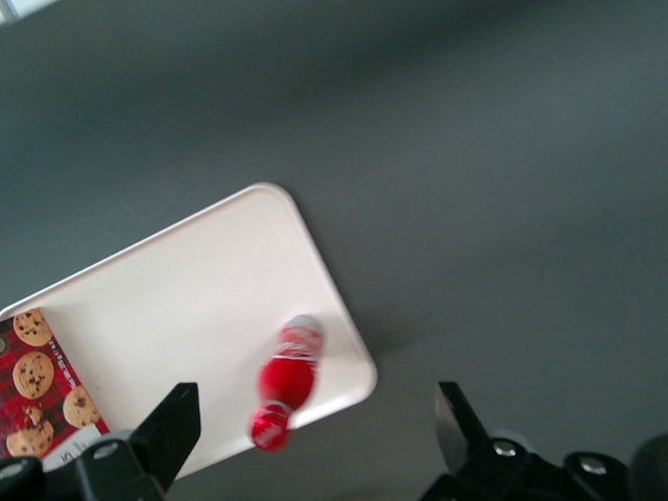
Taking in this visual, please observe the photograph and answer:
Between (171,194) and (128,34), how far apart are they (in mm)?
168

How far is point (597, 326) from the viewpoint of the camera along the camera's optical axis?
1.466ft

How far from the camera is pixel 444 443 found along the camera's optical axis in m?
0.124

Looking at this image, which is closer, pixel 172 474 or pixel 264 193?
pixel 172 474

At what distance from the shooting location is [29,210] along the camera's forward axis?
438 mm

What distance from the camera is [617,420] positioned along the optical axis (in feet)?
1.508

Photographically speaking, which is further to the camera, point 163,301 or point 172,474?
point 163,301

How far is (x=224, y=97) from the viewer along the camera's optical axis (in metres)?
0.420

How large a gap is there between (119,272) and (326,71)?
0.313 meters

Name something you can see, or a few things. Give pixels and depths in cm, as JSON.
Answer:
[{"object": "coke bottle", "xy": [286, 376], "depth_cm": 32.1}]

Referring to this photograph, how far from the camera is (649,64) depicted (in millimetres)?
413

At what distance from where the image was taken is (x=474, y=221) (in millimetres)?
434

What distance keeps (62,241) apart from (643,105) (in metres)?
0.643

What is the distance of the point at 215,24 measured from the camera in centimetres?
41.1

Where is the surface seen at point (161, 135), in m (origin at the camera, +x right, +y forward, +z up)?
(-0.189, 0.426, 0.124)

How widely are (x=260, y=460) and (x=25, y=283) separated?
13.21 inches

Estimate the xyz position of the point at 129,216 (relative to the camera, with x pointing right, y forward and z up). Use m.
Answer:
(-0.228, 0.437, 0.038)
